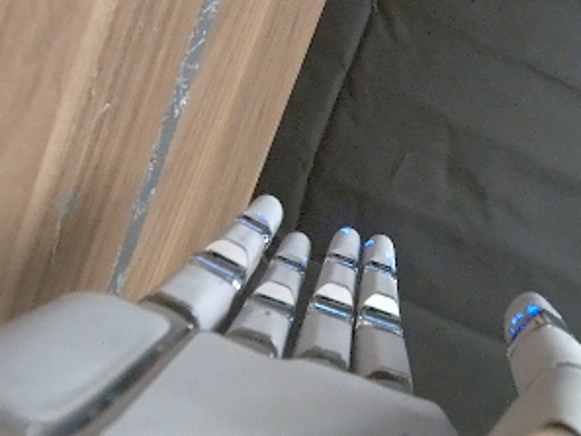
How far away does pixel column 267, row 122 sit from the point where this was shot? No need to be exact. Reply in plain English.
The depth is 46 centimeters.
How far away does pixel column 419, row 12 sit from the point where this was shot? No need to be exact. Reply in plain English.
The depth is 48 centimeters.
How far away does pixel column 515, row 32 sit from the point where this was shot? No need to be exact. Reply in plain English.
The depth is 46 centimeters.
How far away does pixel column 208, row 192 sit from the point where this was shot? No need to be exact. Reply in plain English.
The depth is 38 centimeters.
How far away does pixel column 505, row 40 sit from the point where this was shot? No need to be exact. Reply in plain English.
The depth is 47 centimeters.
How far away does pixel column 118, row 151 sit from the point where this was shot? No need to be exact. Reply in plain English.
The depth is 23 centimeters.
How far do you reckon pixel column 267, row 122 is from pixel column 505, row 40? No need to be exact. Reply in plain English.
28 centimeters or so.
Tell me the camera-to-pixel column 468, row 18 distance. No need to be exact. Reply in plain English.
Somewhere near 47 centimeters.
